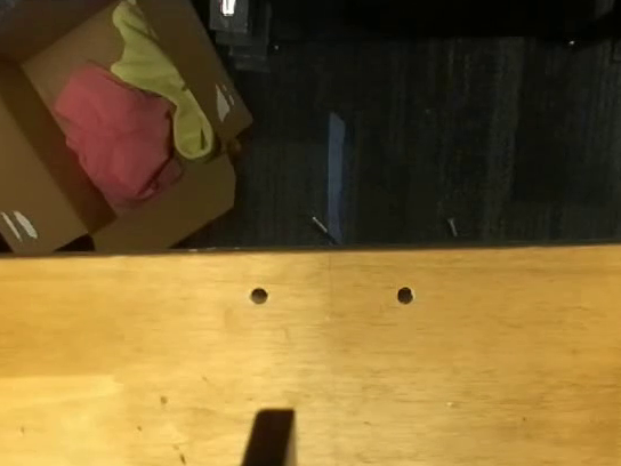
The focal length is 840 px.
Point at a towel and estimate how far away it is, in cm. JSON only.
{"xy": [146, 70], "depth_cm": 112.2}
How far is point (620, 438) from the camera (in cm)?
48.2
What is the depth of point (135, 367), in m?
0.470
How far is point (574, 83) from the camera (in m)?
1.252
